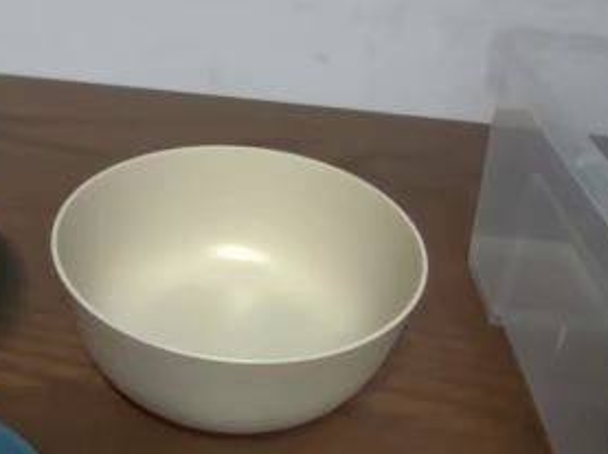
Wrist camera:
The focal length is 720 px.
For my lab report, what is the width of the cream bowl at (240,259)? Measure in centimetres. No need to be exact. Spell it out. sixteen centimetres
